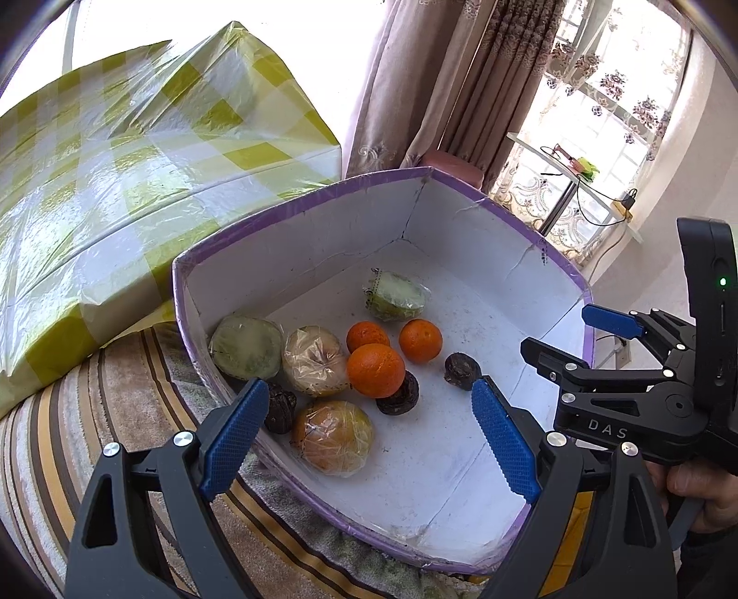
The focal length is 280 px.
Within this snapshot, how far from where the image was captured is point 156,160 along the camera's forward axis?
209 mm

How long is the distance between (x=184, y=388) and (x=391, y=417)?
0.17m

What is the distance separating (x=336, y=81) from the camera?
77.6 cm

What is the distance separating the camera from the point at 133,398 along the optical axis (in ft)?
0.33

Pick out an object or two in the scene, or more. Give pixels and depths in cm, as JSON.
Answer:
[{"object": "plastic-wrapped yellowish fruit", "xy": [332, 436], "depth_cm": 18.2}, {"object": "plastic-wrapped pale fruit", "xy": [314, 353], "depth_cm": 21.8}, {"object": "wrapped green cut fruit", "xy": [247, 346], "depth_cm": 20.6}]

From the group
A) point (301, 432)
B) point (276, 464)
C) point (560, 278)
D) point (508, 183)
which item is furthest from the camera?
point (508, 183)

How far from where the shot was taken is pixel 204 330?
0.20 meters

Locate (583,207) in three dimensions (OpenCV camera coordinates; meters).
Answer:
(1.288, -0.602, 1.293)

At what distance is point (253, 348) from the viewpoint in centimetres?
20.7

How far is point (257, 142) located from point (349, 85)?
0.85m

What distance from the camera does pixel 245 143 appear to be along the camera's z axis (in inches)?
10.17

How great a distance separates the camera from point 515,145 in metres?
1.22

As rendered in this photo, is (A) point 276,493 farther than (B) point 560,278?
No

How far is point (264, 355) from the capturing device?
207 millimetres

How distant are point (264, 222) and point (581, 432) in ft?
0.75

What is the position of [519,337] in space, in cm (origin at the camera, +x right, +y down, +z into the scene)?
(18.8, 4.0, 32.6)

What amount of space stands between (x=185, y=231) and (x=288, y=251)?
9.1cm

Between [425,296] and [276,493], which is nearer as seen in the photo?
[276,493]
